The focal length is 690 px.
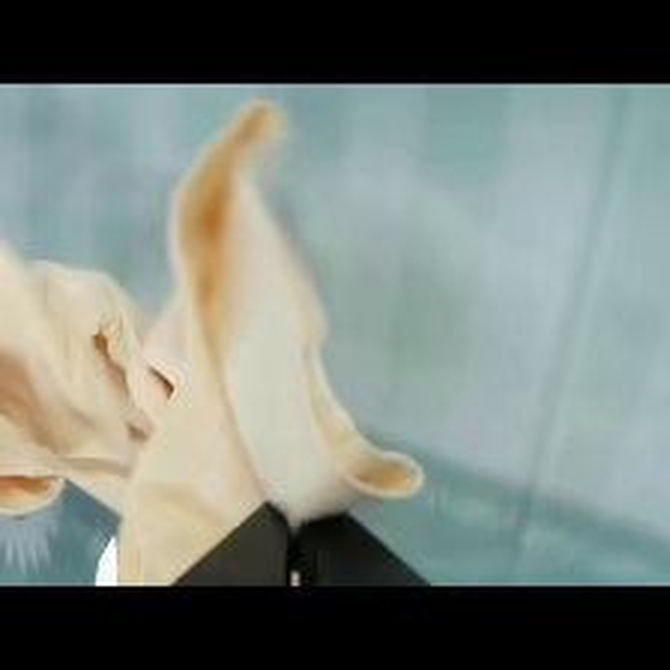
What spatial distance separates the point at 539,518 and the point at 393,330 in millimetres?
110

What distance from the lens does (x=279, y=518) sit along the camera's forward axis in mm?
166

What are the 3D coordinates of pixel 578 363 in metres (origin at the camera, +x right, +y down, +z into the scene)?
(0.120, -0.004, 0.286)

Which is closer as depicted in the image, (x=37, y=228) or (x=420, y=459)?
(x=420, y=459)

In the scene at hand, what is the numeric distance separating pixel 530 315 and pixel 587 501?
0.084 m

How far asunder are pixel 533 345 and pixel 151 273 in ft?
0.776

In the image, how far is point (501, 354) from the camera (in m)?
0.305

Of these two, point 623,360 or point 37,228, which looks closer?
point 623,360

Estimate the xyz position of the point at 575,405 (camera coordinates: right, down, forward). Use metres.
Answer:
(0.121, 0.014, 0.291)

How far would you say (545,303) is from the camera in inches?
11.30

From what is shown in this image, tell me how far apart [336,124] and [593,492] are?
20.7 centimetres

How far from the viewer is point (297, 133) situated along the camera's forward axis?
352 millimetres

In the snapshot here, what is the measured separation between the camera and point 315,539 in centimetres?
15.8

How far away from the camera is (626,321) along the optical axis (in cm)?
27.0

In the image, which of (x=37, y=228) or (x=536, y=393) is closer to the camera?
(x=536, y=393)

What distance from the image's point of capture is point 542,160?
274 millimetres

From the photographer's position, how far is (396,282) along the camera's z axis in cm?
32.7

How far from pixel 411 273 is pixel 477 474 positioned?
0.099 m

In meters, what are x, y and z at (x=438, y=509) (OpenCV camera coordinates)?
(0.072, 0.068, 0.337)

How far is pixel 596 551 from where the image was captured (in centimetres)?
29.8

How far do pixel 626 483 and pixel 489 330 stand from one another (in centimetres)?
8.5
